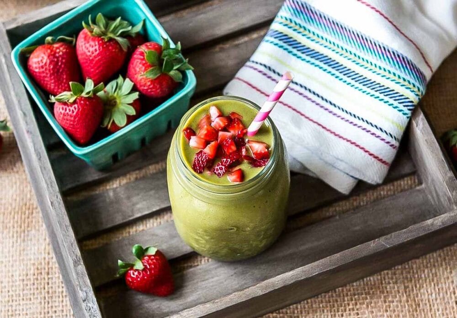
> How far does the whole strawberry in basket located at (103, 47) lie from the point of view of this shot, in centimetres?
74.8
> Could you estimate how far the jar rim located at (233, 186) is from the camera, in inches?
25.1
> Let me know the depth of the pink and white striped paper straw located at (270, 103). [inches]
24.7
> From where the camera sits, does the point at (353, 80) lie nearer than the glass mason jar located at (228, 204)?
no
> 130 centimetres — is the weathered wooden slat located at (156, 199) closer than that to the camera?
yes
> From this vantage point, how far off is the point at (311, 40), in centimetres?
78.3
